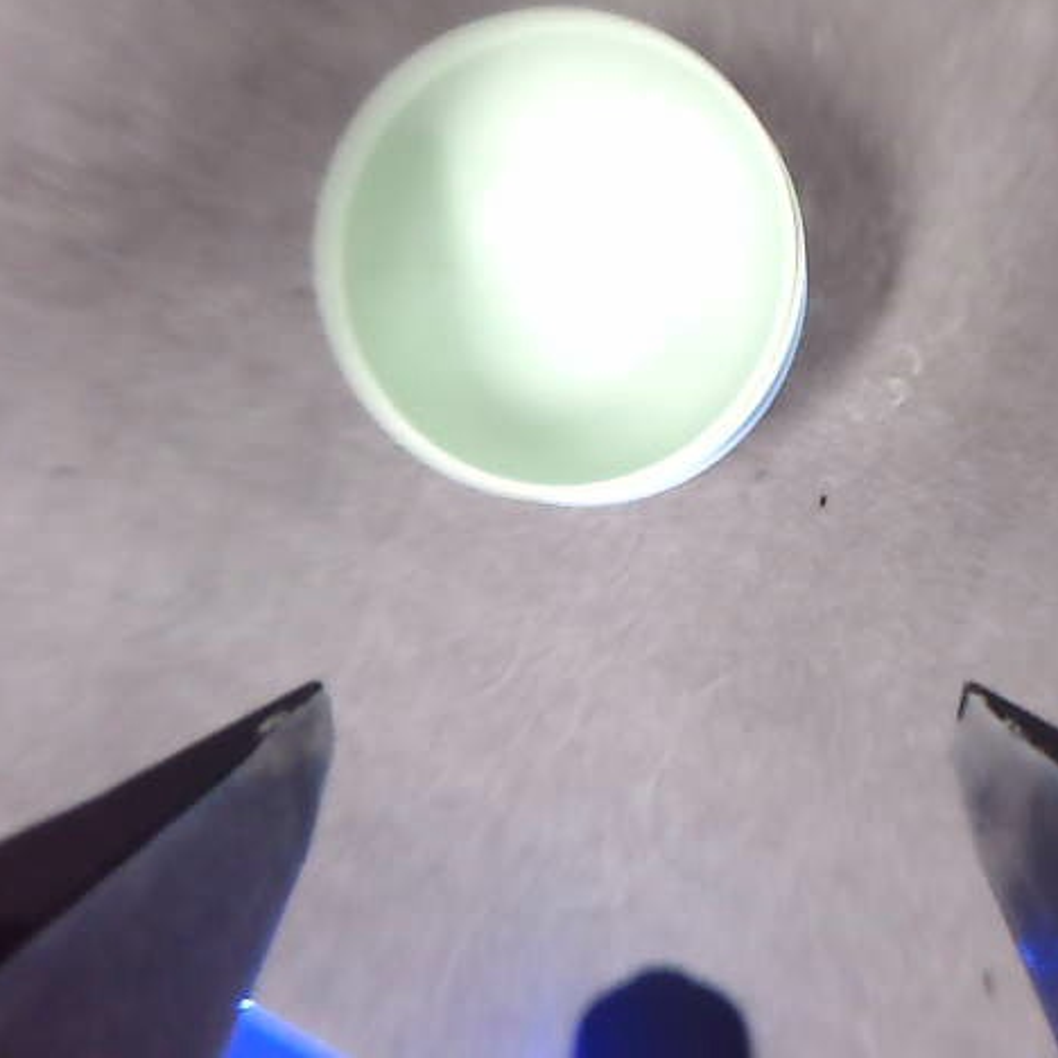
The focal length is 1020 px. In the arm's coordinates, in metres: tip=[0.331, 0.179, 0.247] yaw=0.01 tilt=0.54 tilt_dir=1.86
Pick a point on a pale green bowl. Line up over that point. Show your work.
Pale green bowl: pixel (561, 243)
Where the gripper would land: (745, 682)
Error right in the picture ≈ -0.063 m
Error up in the picture ≈ 0.156 m
Picture right, in the arm's axes = (cos(yaw), sin(yaw)) = (cos(0.01), sin(0.01)) = (1.000, 0.010)
Picture up, in the arm's axes = (-sin(yaw), cos(yaw)) = (-0.010, 1.000)
Move = error right * picture right + error up * picture up = -0.063 * (1.000, 0.010) + 0.156 * (-0.010, 1.000) = (-0.065, 0.155) m
New position = tip + move = (0.331, 0.179) + (-0.065, 0.155) = (0.266, 0.334) m
Distance to move = sqrt((-0.065)^2 + 0.155^2) = 0.168 m
Lined up before moving (within 0.02 m)? 0.168 >= 0.02, so no
